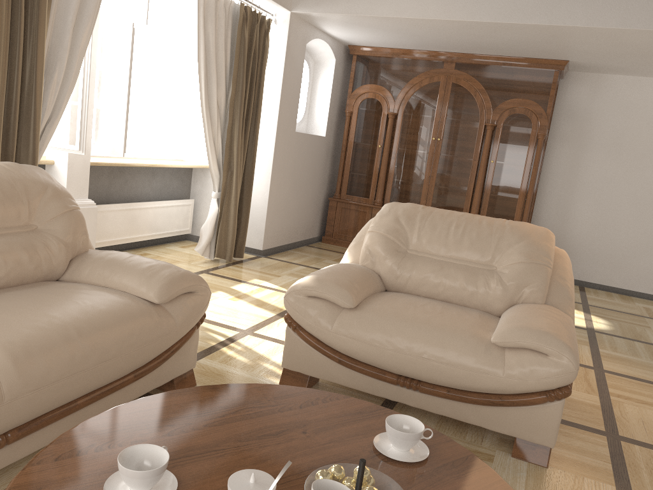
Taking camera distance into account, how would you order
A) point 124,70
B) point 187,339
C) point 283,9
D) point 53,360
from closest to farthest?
point 53,360 < point 187,339 < point 124,70 < point 283,9

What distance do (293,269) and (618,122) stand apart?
384 centimetres

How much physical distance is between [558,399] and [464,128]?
432 centimetres

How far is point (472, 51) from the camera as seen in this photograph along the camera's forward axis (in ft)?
19.1

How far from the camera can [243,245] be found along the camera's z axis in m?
5.29

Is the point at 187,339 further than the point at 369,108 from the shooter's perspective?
No

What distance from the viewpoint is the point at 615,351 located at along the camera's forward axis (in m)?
4.04

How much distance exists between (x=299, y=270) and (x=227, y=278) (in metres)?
0.83

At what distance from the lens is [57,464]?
125cm

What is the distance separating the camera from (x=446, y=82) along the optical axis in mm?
6119

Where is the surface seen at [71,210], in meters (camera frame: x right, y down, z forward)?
(-1.11, -0.15, 2.47)

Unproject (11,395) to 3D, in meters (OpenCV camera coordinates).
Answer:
(-0.90, 0.43, 1.61)

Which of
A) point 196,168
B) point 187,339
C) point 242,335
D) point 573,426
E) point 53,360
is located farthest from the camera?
point 196,168

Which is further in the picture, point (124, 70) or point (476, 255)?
point (124, 70)

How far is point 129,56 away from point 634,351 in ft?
13.7

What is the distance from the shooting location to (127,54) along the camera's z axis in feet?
12.8

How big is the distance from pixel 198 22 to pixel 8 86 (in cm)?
175

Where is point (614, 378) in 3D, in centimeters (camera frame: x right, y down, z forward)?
(177, 82, 348)

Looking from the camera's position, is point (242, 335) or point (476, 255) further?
point (242, 335)

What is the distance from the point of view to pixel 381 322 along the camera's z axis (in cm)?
250

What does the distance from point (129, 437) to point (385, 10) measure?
4370mm

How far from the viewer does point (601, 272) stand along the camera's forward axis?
6264 millimetres

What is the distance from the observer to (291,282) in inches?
186
